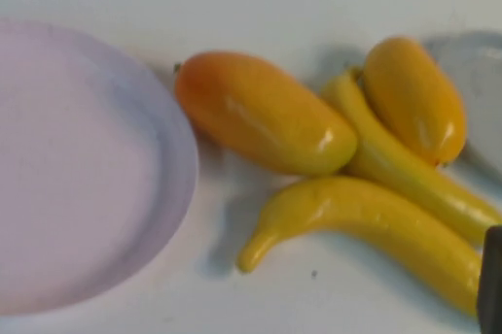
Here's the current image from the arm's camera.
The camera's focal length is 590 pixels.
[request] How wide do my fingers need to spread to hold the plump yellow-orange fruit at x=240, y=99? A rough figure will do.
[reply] 58 mm
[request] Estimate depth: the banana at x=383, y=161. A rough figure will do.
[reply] 381 mm
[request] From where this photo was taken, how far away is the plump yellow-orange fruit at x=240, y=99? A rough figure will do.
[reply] 345 mm
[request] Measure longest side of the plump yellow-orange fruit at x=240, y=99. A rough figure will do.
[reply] 117 mm
